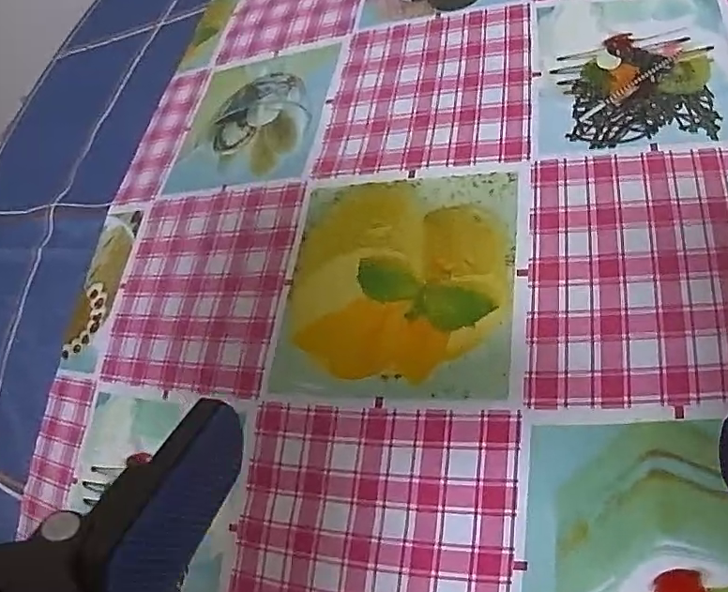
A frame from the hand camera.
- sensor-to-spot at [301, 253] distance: 29.7 cm
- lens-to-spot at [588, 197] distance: 24.6 cm
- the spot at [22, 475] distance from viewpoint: 31.3 cm
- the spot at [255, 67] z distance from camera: 39.3 cm
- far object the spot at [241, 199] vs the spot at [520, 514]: the spot at [241, 199]
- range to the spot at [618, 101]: 26.2 cm
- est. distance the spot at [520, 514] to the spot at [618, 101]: 20.6 cm
